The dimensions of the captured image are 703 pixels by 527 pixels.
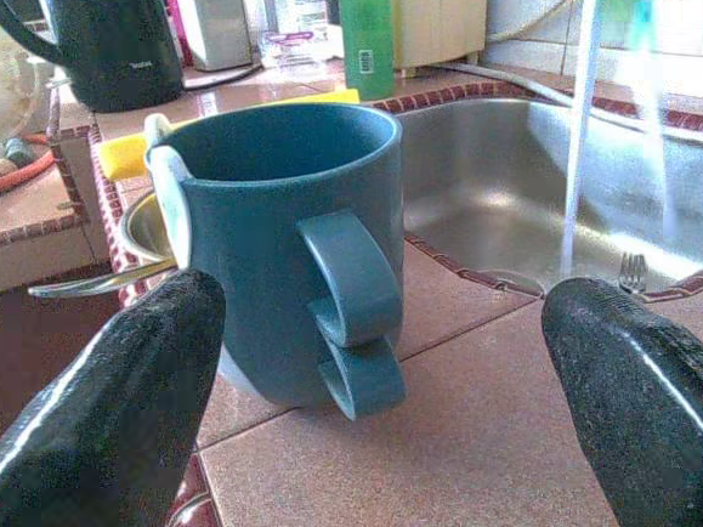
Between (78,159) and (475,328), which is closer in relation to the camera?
(475,328)

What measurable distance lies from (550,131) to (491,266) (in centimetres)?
16.6

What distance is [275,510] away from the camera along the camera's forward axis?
146 mm

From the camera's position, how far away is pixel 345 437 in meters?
0.17

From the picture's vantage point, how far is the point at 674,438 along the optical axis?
0.202 ft

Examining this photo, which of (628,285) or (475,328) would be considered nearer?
(475,328)

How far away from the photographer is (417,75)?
2.169ft

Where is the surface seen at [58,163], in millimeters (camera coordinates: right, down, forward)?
(-365, -125, 604)

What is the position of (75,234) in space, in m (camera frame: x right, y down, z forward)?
(-0.364, -0.038, 0.639)

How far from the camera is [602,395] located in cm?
7.6

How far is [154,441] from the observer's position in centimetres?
6.8

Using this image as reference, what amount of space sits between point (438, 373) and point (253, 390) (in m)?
0.07

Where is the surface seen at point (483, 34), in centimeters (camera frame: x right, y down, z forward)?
(18.1, -31.3, 66.7)

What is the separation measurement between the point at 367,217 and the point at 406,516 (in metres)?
0.09

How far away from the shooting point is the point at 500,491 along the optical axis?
0.14 meters

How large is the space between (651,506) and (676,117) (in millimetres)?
479

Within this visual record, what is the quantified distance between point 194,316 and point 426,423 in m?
0.11

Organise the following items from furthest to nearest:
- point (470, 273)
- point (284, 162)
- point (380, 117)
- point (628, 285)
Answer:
point (628, 285)
point (470, 273)
point (284, 162)
point (380, 117)

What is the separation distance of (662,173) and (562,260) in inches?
4.85

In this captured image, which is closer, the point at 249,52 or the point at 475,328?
the point at 475,328

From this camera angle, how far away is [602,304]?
81 mm

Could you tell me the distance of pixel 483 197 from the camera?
2.065ft

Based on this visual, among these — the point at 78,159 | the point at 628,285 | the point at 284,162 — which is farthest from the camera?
the point at 78,159
